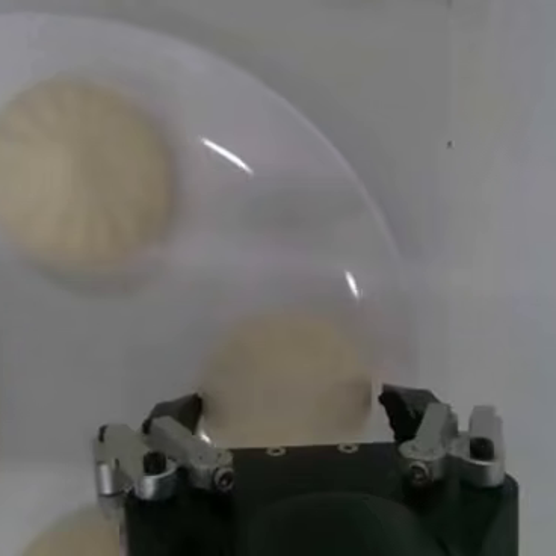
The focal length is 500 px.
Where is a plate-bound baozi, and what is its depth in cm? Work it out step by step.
Position in the image: (77, 188)
Edge pixels: (77, 79), (77, 271)
Span in the image = 271 − 79 = 192 px
Real span ≈ 8.6 cm
Depth = focal length × real span ÷ span in the image = 500 × 8.6 ÷ 192 = 22.4 cm
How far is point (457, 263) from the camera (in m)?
0.29
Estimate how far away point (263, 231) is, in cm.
25.1
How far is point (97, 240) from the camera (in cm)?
22.9
